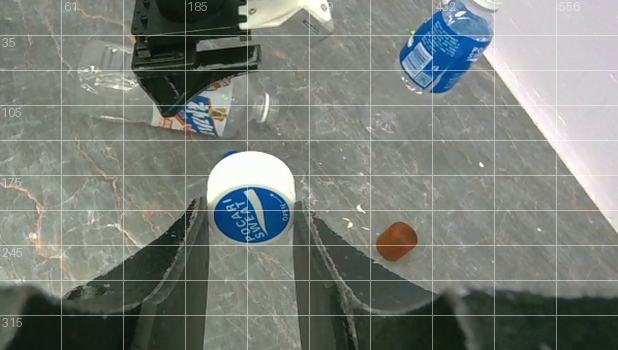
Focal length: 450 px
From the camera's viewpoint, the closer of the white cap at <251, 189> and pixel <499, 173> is the white cap at <251, 189>.
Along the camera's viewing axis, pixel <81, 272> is 13.2 inches out.
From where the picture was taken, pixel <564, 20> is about 26.1 inches away.
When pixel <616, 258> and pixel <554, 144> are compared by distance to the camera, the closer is pixel <616, 258>.
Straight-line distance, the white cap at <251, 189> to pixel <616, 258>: 23.3 inches.
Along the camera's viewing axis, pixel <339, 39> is 24.9 inches out.
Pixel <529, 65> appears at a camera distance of 28.2 inches.
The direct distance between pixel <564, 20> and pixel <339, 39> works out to 12.6 inches.
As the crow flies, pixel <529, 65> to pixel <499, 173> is 9.0 inches.
